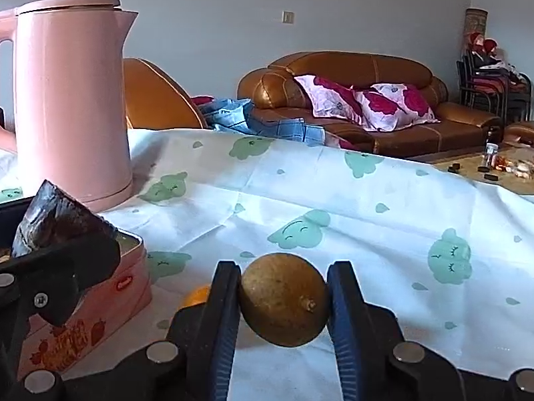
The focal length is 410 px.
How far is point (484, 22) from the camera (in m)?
4.057
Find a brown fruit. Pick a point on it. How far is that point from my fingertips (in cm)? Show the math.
Where the fingertips would meet: pixel (284, 280), depth ≈ 12.9 cm
Brown fruit: pixel (284, 299), depth ≈ 10.3 cm
Forward = object depth − fingertip depth = 10.3 − 12.9 = -2.6 cm
Right of the fingertips ≈ 0.0 cm
Down from the fingertips ≈ -0.2 cm
Total distance = √(forward² + right² + down²) = √((-2.6)² + 0.0² + (-0.2)²) = 2.6 cm
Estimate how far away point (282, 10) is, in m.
2.916
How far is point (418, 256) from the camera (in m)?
0.358
